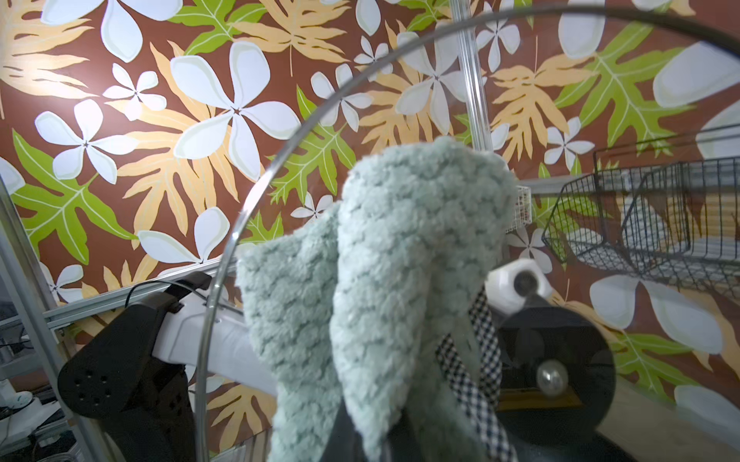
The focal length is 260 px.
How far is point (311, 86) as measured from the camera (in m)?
0.598

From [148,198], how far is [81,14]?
316 mm

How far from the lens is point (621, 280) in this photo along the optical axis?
510mm

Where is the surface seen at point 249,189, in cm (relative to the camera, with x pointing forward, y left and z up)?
(57.4, 26.2, 8.4)

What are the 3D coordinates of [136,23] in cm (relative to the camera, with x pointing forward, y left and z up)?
(49.1, 44.0, 36.6)

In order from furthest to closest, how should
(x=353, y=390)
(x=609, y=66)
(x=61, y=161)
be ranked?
(x=61, y=161)
(x=609, y=66)
(x=353, y=390)

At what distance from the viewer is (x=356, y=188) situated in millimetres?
75

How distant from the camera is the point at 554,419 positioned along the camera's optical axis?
0.393ft

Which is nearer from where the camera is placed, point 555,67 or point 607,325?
point 555,67

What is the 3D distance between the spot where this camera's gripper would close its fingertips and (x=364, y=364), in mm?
32

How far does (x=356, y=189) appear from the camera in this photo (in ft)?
0.247

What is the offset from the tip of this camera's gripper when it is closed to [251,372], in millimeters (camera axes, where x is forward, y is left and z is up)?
(167, 119, -83)

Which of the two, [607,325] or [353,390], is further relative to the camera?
[607,325]

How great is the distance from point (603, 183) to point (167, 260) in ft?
2.799

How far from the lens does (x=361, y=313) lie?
7.0 centimetres

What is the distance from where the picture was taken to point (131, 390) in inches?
9.57

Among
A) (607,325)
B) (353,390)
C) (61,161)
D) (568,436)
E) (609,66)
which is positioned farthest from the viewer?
(607,325)

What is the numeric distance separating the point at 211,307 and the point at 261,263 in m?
0.232

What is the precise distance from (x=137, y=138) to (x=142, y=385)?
0.460 meters

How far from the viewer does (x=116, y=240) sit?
0.509 meters

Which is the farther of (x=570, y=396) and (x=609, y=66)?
(x=609, y=66)

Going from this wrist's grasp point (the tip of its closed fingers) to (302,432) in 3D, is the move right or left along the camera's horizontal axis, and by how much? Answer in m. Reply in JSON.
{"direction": "left", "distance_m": 0.022}

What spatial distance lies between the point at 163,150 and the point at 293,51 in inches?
13.27

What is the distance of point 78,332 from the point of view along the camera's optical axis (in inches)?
19.70

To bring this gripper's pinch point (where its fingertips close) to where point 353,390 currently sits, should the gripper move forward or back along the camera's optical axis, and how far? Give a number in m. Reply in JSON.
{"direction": "back", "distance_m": 0.028}

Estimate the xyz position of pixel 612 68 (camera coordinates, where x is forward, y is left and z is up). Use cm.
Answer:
(43.3, -40.9, 25.3)

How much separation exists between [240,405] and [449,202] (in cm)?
74.1
